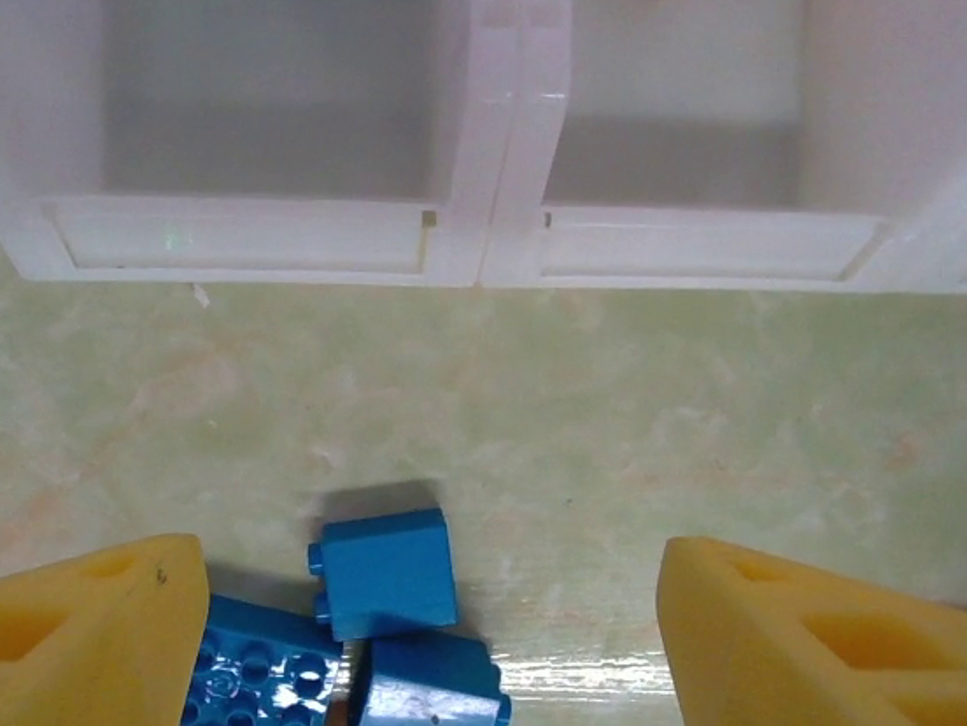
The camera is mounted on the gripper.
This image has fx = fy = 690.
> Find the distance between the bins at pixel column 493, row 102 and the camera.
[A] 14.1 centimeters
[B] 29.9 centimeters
A
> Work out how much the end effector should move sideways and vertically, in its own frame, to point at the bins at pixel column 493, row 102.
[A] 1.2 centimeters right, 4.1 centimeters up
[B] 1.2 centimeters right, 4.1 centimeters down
A
